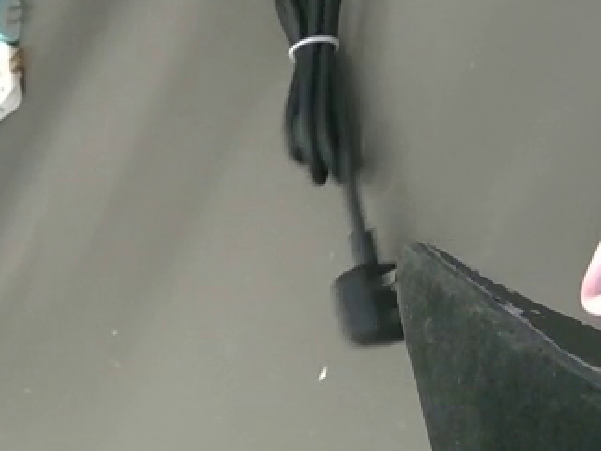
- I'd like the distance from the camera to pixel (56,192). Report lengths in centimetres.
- approximately 52.7 centimeters
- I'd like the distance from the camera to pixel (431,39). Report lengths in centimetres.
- approximately 37.7 centimeters
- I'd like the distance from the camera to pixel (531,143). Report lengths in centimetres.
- approximately 33.9 centimeters
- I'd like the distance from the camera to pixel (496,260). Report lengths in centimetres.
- approximately 33.7 centimeters
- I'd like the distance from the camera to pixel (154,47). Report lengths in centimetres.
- approximately 49.7 centimeters
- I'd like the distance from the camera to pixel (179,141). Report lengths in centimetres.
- approximately 46.4 centimeters
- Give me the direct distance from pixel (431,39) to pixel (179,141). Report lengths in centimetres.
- approximately 17.4 centimeters
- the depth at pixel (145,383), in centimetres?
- approximately 43.8 centimeters
